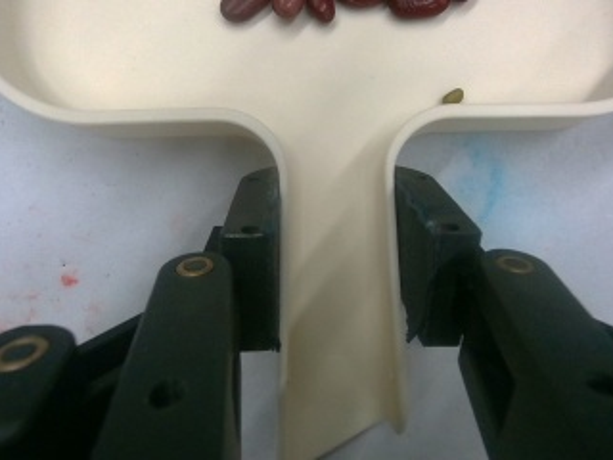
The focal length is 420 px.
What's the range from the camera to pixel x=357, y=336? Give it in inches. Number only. 3.9
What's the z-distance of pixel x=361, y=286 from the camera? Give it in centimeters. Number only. 10.0
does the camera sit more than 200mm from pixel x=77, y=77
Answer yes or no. no
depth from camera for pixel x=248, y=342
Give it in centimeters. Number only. 7.8
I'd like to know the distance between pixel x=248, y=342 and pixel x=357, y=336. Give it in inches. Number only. 1.2
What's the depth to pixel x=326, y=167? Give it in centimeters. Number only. 10.3
